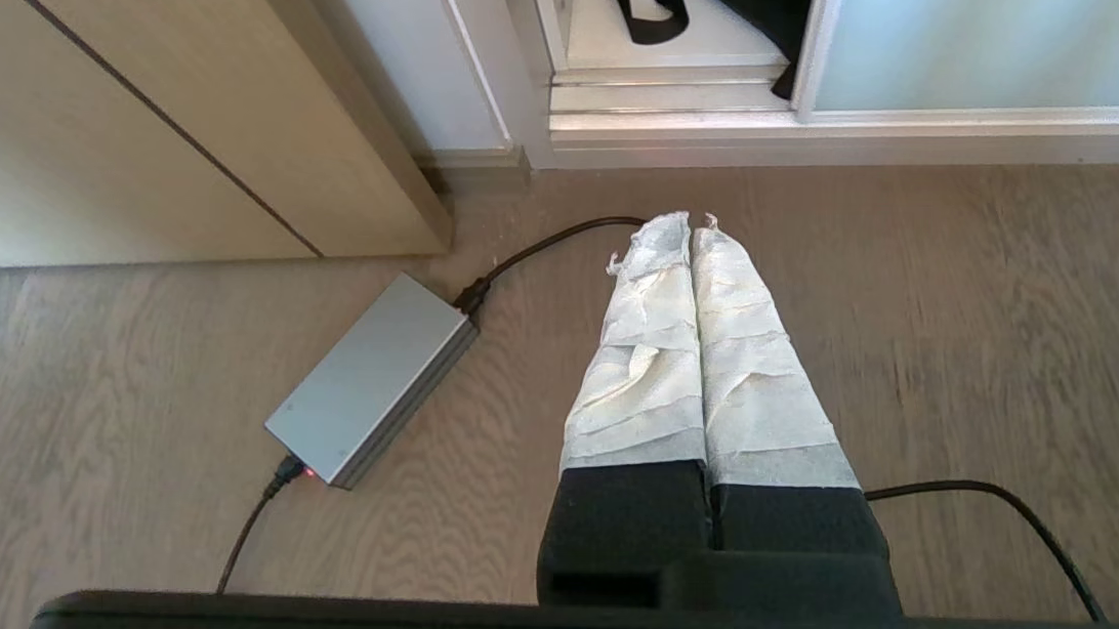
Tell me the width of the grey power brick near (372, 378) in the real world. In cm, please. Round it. Roughly 11 cm.
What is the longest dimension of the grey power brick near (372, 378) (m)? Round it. It comes to about 0.22 m.
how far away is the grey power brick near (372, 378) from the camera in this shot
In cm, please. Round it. Somewhere near 72 cm.
